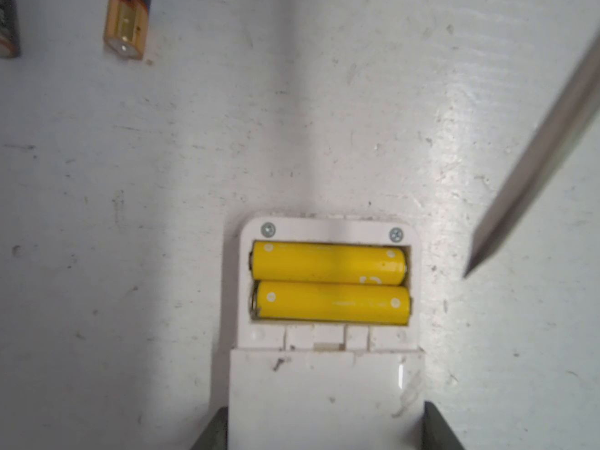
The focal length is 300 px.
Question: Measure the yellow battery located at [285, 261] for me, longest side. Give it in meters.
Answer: Around 0.041 metres, longest side.

